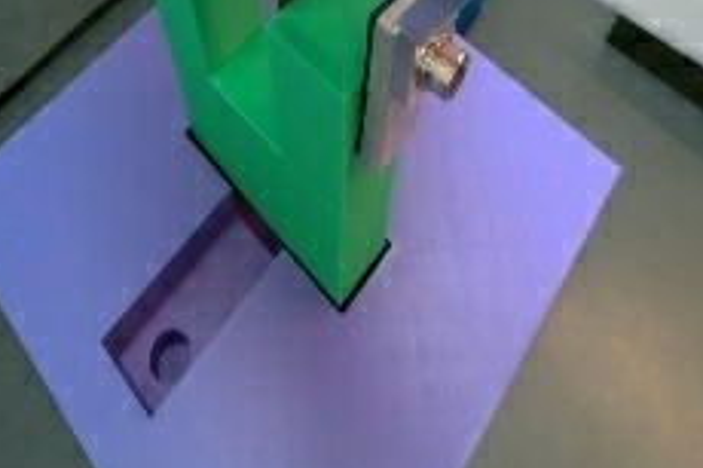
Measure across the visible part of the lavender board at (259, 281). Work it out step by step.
Real span ≈ 24.3 cm
Opposite edges: (3, 145), (494, 407)
Apparent span = sqrt((494 - 3)^2 + (407 - 145)^2) = 557 px
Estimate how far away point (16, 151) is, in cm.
23.4
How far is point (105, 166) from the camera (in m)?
0.23
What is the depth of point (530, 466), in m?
0.23
